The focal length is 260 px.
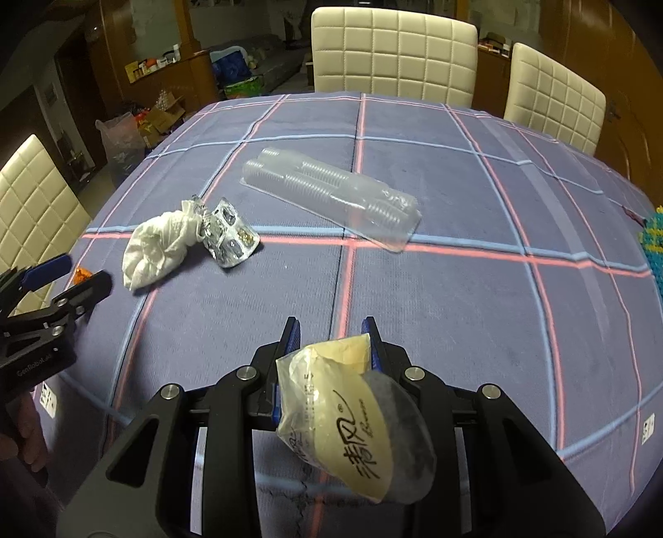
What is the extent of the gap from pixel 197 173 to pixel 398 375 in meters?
0.296

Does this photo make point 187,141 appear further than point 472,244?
Yes

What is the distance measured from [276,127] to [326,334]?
0.295 meters

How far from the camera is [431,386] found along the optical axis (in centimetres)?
7.1

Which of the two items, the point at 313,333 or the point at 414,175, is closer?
the point at 313,333

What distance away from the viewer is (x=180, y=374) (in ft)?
0.428

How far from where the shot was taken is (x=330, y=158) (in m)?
0.255

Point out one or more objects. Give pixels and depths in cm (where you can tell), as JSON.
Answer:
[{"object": "yellowish plastic wrapper", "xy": [352, 414], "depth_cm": 5.7}, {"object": "clear plastic tray", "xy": [331, 194]}, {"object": "blue cloth", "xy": [476, 269], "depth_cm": 16.8}]

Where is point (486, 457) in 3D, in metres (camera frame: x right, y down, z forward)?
(0.042, 0.052, 0.044)

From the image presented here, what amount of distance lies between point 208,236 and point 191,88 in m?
2.263

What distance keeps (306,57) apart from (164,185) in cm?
470.1

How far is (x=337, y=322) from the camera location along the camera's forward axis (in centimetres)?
15.1

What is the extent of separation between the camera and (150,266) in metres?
0.159

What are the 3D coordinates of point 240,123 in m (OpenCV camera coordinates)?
(-0.143, -0.225, 0.341)

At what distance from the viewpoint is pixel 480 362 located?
0.422 ft

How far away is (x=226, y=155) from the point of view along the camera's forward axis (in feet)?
0.910

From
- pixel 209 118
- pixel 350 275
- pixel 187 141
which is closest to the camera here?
pixel 350 275

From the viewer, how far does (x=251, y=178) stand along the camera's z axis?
0.228 metres
